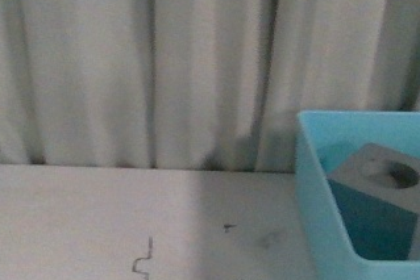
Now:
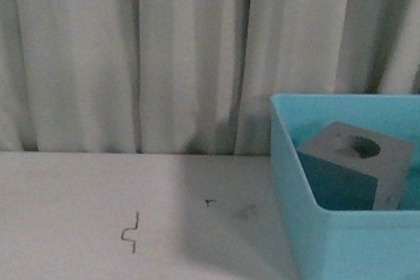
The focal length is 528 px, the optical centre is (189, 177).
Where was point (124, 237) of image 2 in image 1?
[136, 268]
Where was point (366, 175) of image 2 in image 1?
[405, 210]
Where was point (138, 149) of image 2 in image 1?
[152, 164]
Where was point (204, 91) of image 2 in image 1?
[224, 104]
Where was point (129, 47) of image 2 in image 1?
[143, 58]
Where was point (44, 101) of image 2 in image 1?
[51, 114]
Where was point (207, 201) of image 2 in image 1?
[226, 227]
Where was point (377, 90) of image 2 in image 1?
[413, 105]
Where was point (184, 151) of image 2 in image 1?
[202, 167]
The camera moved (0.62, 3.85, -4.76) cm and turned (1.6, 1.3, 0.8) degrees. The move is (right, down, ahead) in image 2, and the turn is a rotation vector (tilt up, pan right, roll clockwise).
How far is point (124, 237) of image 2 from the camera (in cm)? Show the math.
In image 1: (136, 268)
Lens distortion: small
Without the rotation = (136, 268) rotated by (-1.6, -1.3, -0.8) degrees = (125, 284)
Shift in y = 284 - 237 = 47 px
Pixels from centre = 284 - 177 = 107 px
Depth = (focal length * move down - pixels from centre * move ahead) / shift = (528 * 3.85 - 107 * (-4.76)) / 47 = (2032.8 - (-509.32)) / 47 = 2542.12 / 47 = 54.1 cm
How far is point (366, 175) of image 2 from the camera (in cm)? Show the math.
In image 1: (405, 210)
Lens distortion: small
Without the rotation = (405, 210) rotated by (-1.6, -1.3, -0.8) degrees = (392, 222)
Shift in y = 222 - 175 = 47 px
Pixels from centre = 222 - 177 = 45 px
Depth = (focal length * move down - pixels from centre * move ahead) / shift = (528 * 3.85 - 45 * (-4.76)) / 47 = (2032.8 - (-214.2)) / 47 = 2247 / 47 = 47.8 cm
